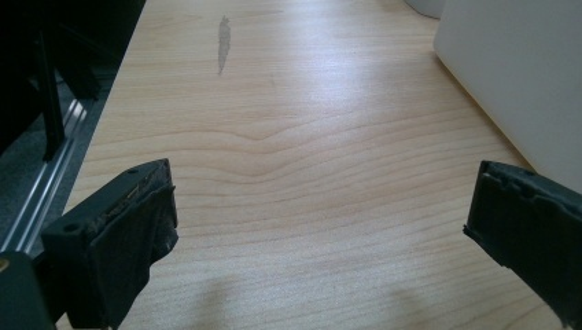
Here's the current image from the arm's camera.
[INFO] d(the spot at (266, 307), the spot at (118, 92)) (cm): 16.3
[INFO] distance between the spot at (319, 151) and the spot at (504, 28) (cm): 12.2
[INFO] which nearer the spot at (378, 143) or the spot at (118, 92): spot at (378, 143)
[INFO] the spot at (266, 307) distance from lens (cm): 10.8
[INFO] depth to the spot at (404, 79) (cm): 20.6
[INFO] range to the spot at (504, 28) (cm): 16.2
